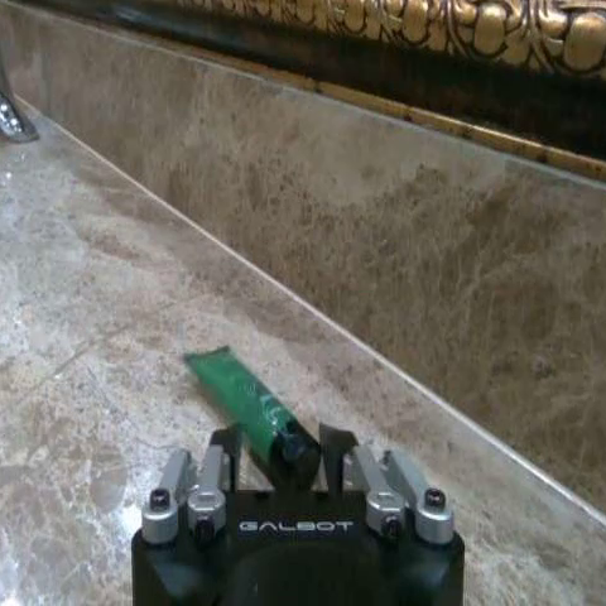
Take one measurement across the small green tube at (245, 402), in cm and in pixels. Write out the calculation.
Actual size ≈ 9.9 cm
Opposite edges: (203, 351), (310, 482)
Size in pixels = √((310 - 203)² + (482 - 351)²) = 169 px
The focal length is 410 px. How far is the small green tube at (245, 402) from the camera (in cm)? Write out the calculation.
Depth = focal length · actual size / size in pixels = 410 · 9.9 / 169 = 24.0 cm
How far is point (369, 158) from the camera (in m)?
0.267
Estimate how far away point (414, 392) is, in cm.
26.8
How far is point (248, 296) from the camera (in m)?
0.344
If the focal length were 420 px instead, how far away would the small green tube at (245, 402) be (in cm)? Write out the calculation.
Depth = focal length · actual size / size in pixels = 420 · 9.9 / 169 = 24.6 cm
